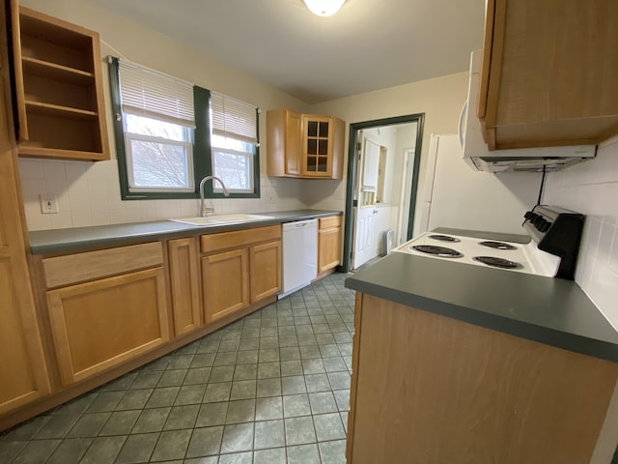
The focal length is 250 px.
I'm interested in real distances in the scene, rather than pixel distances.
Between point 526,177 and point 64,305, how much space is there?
9.86ft

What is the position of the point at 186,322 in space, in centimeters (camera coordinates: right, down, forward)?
(-91, 67, 185)

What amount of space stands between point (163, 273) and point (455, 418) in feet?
5.60

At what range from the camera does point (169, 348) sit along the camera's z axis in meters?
1.83

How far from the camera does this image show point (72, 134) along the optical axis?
1.66m

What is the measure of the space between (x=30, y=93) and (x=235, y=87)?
1607 millimetres

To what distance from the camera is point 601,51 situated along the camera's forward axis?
0.55 m

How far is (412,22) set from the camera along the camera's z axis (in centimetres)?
181

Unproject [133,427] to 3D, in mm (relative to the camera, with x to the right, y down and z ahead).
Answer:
(-890, 993, 1264)

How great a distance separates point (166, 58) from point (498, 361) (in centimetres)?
285

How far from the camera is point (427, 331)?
71cm

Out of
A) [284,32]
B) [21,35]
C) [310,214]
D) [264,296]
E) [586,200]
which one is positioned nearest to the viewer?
[586,200]

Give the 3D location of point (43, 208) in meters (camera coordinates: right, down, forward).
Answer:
(-1.69, -0.15, 1.59)

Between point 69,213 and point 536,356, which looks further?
point 69,213

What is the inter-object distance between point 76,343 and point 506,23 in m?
2.19

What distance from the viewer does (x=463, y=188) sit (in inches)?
81.0

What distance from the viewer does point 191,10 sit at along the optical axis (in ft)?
5.69

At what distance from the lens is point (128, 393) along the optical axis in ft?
4.84

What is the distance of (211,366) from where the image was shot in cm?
171

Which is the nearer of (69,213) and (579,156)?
(579,156)

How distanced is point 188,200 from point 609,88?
2.57 meters

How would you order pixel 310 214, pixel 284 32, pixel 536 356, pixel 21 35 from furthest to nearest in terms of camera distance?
1. pixel 310 214
2. pixel 284 32
3. pixel 21 35
4. pixel 536 356

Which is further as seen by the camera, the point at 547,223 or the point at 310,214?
the point at 310,214
